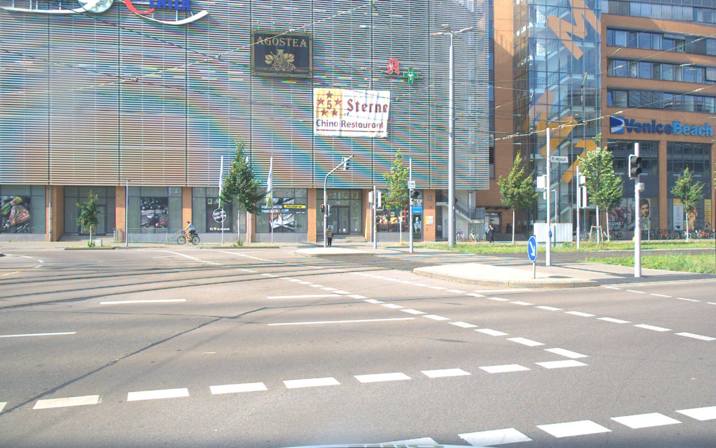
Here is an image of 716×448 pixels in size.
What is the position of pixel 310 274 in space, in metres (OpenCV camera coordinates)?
(-1.47, 1.43, 16.75)

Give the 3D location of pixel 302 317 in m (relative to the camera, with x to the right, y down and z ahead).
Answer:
(-0.94, 1.42, 9.26)

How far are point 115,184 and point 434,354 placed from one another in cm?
4838

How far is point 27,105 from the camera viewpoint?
4869 cm

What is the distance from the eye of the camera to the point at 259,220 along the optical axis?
52891 mm

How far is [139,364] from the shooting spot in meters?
6.19

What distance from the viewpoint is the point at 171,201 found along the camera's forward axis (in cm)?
5138

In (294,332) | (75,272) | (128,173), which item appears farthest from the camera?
(128,173)

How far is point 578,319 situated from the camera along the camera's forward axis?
9.34 m

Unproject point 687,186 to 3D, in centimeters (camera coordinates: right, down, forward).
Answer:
(3052, -304, 5675)

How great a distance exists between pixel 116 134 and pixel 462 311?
46.4 m

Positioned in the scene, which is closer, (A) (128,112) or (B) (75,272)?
(B) (75,272)

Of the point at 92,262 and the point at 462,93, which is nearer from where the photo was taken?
the point at 92,262

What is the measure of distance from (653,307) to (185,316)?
26.1 ft

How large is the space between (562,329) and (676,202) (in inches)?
2683

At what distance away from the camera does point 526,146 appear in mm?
60351

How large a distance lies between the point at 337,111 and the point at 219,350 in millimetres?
47811

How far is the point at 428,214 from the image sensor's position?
55.8 meters

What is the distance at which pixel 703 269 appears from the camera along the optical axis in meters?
17.7

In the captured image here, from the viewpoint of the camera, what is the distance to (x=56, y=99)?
49.2m

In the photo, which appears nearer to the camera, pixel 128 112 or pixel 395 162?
pixel 395 162

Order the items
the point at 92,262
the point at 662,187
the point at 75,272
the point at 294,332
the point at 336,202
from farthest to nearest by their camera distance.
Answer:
the point at 662,187 > the point at 336,202 > the point at 92,262 > the point at 75,272 > the point at 294,332

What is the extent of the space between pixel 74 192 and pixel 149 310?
1856 inches
